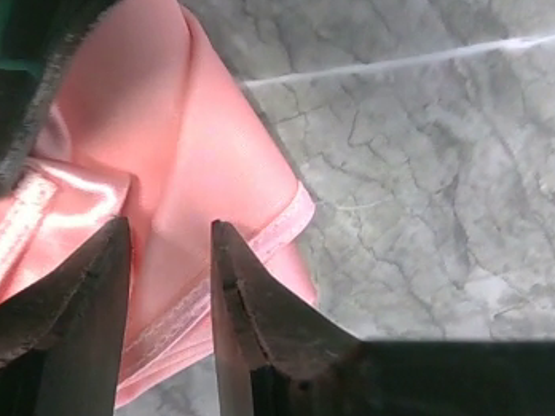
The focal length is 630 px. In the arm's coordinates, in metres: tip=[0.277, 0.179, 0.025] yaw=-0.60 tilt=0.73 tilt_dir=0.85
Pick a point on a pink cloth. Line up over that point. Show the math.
Pink cloth: pixel (153, 139)
Spot straight below the gripper: (165, 232)
Offset right in the image ≈ -0.002 m
Offset up in the image ≈ 0.023 m
Image right, in the arm's axes = (cos(yaw), sin(yaw)) = (cos(-0.60), sin(-0.60)) = (0.825, -0.565)
Image up, in the arm's axes = (-sin(yaw), cos(yaw)) = (0.565, 0.825)
Move = offset right × image right + offset up × image up = -0.002 × (0.825, -0.565) + 0.023 × (0.565, 0.825) = (0.011, 0.020) m
Target = tip + move = (0.277, 0.179) + (0.011, 0.020) = (0.288, 0.199) m
Length of the move = √(0.011² + 0.020²) = 0.023 m
Lined up before the move (within 0.02 m)? 0.023 ≥ 0.02, so no
